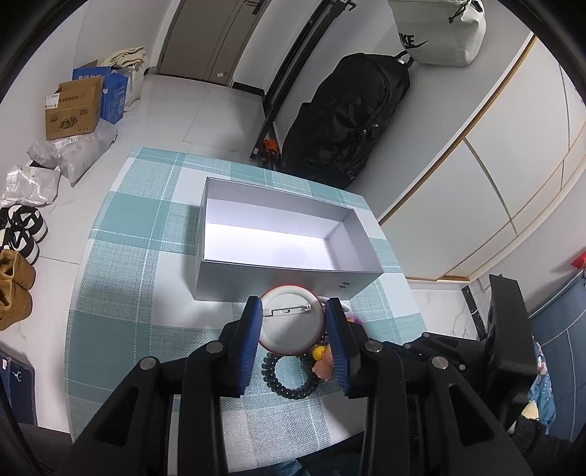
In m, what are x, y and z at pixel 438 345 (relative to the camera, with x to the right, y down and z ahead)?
(0.136, 0.088, 0.163)

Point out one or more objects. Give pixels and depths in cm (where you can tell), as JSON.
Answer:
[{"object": "open grey box", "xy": [289, 274], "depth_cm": 17.9}, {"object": "round pin badge", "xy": [293, 322], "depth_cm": 12.2}, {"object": "black backpack", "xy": [347, 117], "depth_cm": 44.0}, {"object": "black bead bracelet", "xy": [289, 377]}]

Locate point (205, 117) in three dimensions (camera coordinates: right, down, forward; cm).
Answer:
(-57.8, -88.4, 123.9)

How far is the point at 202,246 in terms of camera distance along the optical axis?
0.498ft

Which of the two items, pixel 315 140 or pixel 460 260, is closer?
pixel 315 140

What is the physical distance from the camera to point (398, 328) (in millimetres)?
272

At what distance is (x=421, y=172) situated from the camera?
0.415 metres

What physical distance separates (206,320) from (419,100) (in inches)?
24.14

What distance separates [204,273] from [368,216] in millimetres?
343

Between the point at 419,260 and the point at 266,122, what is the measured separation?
961 mm

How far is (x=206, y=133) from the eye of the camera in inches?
44.35

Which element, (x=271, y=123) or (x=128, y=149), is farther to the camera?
(x=271, y=123)

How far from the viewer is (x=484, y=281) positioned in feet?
4.296

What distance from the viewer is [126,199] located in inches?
7.97

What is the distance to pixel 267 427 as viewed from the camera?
141mm

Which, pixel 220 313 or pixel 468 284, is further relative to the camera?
pixel 468 284

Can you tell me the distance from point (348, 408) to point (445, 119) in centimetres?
54.2

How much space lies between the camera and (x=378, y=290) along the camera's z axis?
302mm
